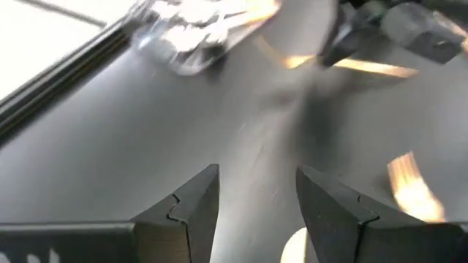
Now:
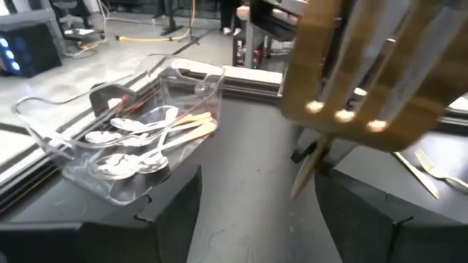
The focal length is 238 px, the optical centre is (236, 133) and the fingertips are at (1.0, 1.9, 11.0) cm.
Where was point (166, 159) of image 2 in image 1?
[226, 37]
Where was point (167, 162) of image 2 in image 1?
[226, 41]
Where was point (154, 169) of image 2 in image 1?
[213, 46]
